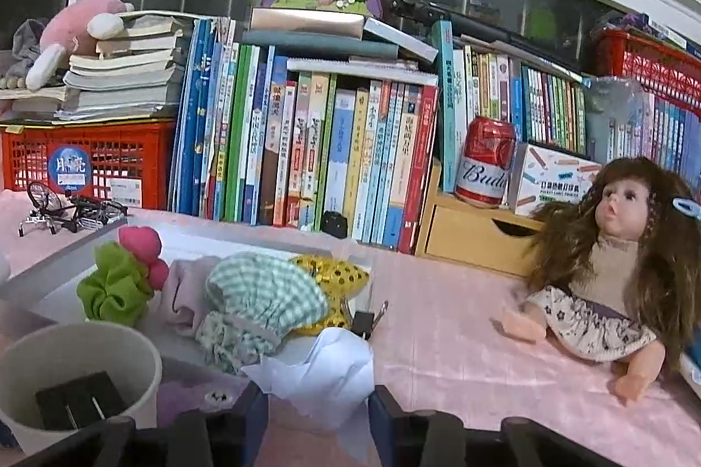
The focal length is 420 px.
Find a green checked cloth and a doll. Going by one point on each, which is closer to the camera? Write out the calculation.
Green checked cloth: at (260, 296), depth ≈ 28.3 cm
Doll: at (616, 280), depth ≈ 34.8 cm
Depths: 28.3 < 34.8
Closer: green checked cloth
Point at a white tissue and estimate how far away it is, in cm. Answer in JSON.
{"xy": [329, 385], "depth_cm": 14.0}
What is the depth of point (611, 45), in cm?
43.2
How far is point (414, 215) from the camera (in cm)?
53.8
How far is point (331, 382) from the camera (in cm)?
14.0
